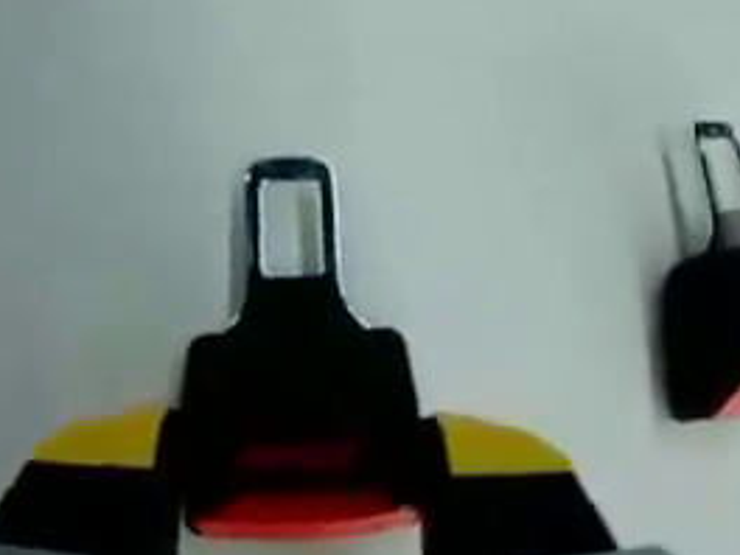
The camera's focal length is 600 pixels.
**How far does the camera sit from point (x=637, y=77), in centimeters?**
The depth is 17 cm.

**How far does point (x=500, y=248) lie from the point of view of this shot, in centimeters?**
About 15 cm.

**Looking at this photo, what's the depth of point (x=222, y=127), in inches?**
Its depth is about 6 in.

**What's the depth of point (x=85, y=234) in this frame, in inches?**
It's 5 in away.

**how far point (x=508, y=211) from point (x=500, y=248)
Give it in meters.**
Looks like 0.01 m.

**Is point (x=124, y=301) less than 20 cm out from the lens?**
yes

